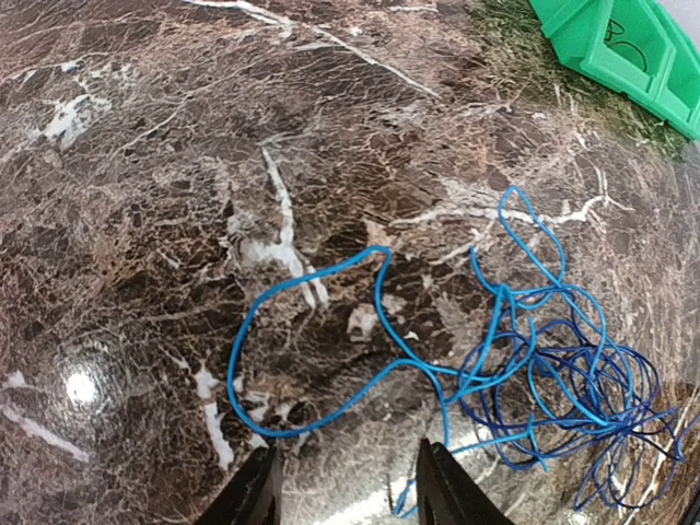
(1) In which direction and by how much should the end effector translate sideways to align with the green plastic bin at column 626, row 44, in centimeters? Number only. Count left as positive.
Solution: -28.5
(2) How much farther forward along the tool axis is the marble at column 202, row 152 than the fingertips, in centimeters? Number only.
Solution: 8.8
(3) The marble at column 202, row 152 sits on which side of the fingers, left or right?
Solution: left
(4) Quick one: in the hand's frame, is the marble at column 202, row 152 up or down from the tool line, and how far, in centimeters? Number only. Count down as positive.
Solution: -7.1
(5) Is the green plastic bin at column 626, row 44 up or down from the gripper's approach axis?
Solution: up
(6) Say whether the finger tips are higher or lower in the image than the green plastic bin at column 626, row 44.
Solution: lower
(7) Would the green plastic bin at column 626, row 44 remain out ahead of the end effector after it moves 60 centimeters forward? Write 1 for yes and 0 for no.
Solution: 0
